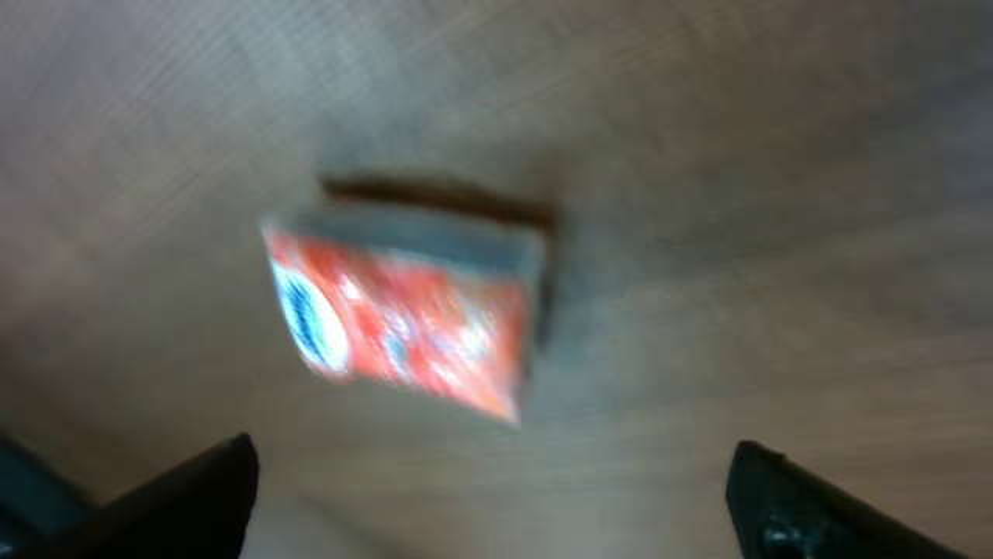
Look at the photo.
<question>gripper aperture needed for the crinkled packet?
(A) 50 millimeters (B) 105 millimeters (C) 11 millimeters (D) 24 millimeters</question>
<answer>A</answer>
